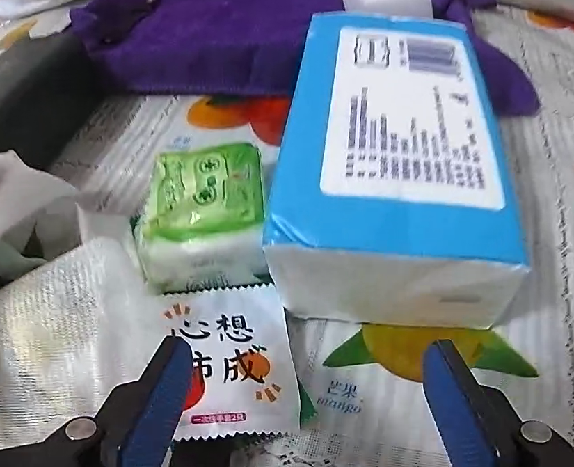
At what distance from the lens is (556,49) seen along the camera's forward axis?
0.301 metres

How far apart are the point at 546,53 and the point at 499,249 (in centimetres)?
28.1

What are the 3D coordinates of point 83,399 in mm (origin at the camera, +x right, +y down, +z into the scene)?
(-72, 58, 131)

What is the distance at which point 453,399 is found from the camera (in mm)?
87

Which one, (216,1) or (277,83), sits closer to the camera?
(277,83)

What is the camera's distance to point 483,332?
0.163 m

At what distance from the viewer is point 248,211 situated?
171mm

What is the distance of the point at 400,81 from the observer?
0.172 meters

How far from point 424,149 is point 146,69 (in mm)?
202

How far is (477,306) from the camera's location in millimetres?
147

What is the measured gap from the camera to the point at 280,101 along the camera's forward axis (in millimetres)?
263

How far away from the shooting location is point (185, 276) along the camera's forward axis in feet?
0.551

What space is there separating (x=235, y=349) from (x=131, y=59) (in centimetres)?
21.2

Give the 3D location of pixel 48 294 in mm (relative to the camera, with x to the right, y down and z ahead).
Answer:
(-93, 23, 146)

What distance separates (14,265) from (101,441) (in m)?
0.126

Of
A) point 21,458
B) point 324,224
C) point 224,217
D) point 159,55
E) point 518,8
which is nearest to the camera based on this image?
point 21,458

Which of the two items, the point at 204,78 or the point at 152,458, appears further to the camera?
the point at 204,78

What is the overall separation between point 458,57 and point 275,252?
0.134 m

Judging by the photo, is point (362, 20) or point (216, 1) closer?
point (362, 20)

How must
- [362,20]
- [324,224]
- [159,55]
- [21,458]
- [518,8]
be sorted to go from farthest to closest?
1. [518,8]
2. [159,55]
3. [362,20]
4. [324,224]
5. [21,458]

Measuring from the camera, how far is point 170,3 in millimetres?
380

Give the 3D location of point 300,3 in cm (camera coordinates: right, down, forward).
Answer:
(1.1, -20.9, 35.0)

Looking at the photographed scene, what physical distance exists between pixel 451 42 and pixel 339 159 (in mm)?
106
